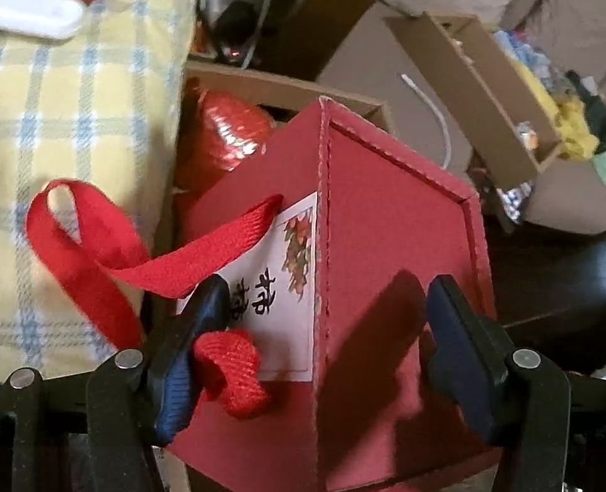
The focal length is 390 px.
the surface at (519, 402) vs the surface at (125, 143), which is further away
A) the surface at (125, 143)
B) the surface at (519, 402)
A)
Estimate how far from the lens the surface at (501, 270) is.
A) 102 inches
B) 23 inches
C) 48 inches
D) 216 inches
C)
From the camera's point of view, is the surface at (116, 191) or the surface at (536, 324) farther away?
A) the surface at (116, 191)
B) the surface at (536, 324)
B)
Is the surface at (253, 313) further back in the scene than the surface at (541, 377)?
A) Yes
B) No
A)
